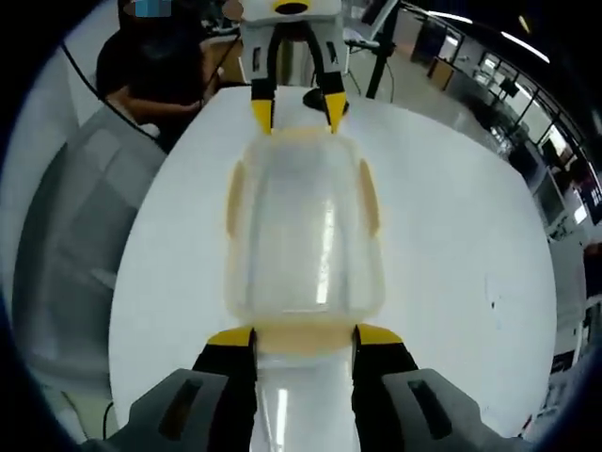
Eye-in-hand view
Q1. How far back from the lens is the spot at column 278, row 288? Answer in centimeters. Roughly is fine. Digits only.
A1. 19

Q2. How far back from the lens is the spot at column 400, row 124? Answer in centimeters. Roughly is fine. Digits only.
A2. 37

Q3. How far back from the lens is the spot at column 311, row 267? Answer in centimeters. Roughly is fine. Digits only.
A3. 20

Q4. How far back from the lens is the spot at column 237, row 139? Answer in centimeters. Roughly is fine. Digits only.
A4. 30

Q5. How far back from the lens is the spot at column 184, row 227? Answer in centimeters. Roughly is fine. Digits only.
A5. 23

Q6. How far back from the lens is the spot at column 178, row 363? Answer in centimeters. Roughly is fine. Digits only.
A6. 15

